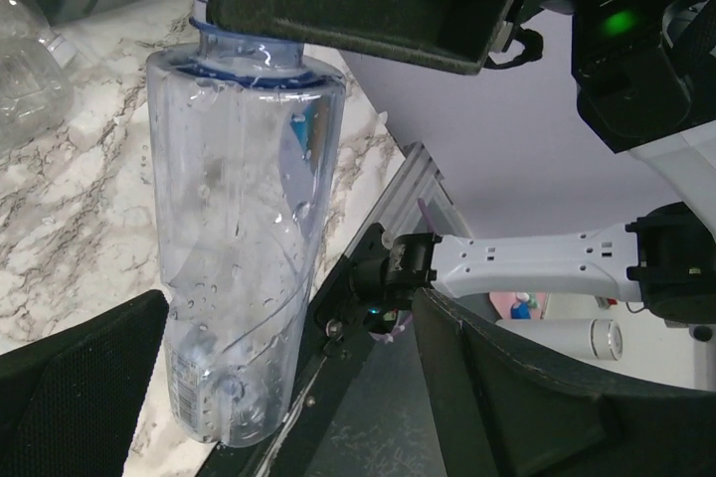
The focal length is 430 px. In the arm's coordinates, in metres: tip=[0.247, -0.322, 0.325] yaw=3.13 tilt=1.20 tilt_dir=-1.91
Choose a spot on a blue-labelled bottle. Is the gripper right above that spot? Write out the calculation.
Blue-labelled bottle: at (245, 98)
Going straight down, the gripper lands at: (288, 297)
Gap right in the picture ≈ -0.043 m
Gap up in the picture ≈ 0.040 m
Picture right, in the arm's axes = (cos(yaw), sin(yaw)) = (cos(3.13), sin(3.13)) = (-1.000, 0.012)
Picture up, in the arm's axes = (-sin(yaw), cos(yaw)) = (-0.012, -1.000)
Move = gap right × picture right + gap up × picture up = -0.043 × (-1.000, 0.012) + 0.040 × (-0.012, -1.000) = (0.043, -0.041) m
Goal = tip + move = (0.247, -0.322) + (0.043, -0.041) = (0.290, -0.363) m
Length of the move = √(0.043² + (-0.041)²) = 0.059 m
Lined up (within 0.02 m)? 0.059 ≥ 0.02, so no
